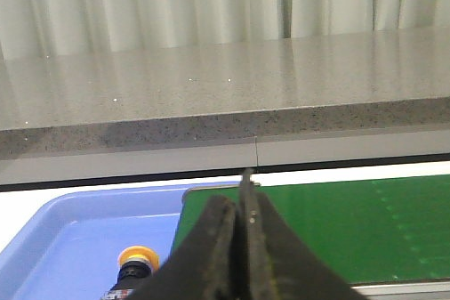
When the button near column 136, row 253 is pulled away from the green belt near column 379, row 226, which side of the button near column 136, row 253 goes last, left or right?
right
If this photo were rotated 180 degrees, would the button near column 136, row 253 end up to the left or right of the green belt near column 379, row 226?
right
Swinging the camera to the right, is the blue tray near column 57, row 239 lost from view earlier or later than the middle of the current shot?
earlier
